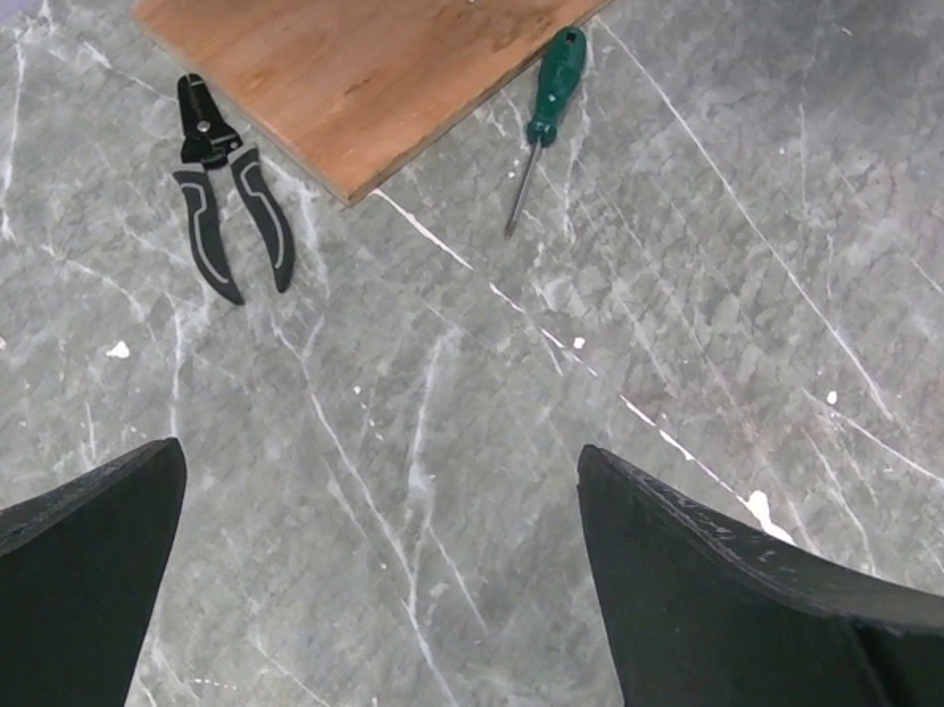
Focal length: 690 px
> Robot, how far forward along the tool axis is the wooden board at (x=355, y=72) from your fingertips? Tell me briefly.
36.0cm more.
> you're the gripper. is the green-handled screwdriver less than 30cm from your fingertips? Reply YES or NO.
NO
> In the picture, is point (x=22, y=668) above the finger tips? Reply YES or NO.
NO.
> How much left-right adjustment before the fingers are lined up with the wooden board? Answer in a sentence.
It comes to 3.2cm left.
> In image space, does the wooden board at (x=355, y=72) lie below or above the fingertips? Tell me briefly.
In the 2D image, the wooden board at (x=355, y=72) is above the fingertips.
